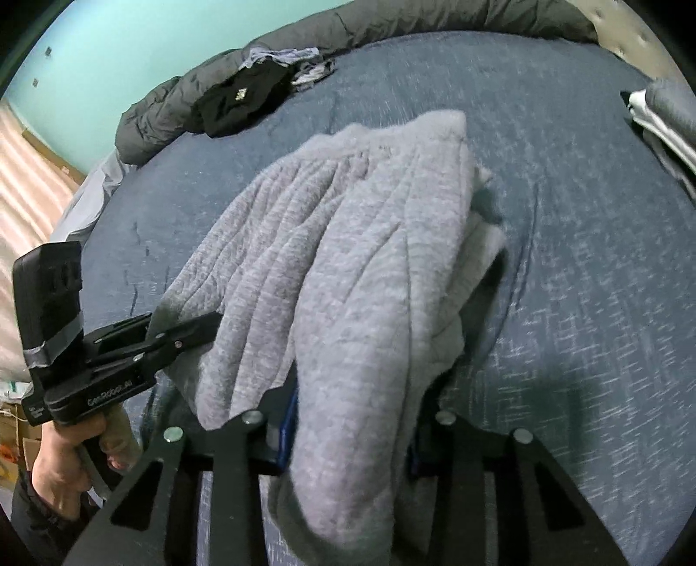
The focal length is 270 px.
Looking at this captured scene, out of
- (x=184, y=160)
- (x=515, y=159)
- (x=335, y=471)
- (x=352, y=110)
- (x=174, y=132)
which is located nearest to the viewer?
(x=335, y=471)

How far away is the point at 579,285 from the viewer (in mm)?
136

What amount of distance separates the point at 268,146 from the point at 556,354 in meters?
0.431

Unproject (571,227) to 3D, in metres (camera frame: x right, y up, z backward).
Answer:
(0.178, 0.057, -0.153)

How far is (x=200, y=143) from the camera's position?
1.639 ft

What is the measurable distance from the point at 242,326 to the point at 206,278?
64mm

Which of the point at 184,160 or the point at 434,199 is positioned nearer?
the point at 434,199

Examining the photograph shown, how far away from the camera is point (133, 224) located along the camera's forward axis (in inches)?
17.94

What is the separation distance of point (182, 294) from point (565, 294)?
0.266 metres

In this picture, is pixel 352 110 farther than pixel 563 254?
Yes

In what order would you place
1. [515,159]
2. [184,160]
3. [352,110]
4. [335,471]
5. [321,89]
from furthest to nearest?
1. [184,160]
2. [321,89]
3. [352,110]
4. [515,159]
5. [335,471]

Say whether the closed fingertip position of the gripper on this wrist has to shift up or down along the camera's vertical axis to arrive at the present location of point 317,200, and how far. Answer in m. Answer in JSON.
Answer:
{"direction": "up", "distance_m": 0.101}

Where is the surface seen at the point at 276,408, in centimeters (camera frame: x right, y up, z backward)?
(-2.4, -3.6, -8.3)

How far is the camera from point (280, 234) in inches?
6.26

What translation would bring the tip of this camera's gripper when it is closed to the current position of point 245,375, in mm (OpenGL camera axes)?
(-55, -4, -1)

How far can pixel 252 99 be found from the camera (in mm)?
412

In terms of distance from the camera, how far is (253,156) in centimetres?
35.0

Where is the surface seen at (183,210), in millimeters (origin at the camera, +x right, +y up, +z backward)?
(-265, 142, -357)

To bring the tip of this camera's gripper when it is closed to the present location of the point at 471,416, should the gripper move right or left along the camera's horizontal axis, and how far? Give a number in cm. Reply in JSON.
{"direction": "right", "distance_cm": 7.1}

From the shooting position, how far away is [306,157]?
187 millimetres

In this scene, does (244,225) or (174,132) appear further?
(174,132)

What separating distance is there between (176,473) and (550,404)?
178 mm

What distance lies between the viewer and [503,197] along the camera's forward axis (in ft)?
0.615

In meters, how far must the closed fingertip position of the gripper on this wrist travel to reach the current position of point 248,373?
0.053

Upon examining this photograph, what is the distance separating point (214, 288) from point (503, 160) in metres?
0.275

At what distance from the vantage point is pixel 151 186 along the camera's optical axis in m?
0.529

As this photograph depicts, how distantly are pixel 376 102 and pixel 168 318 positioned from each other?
1.254ft
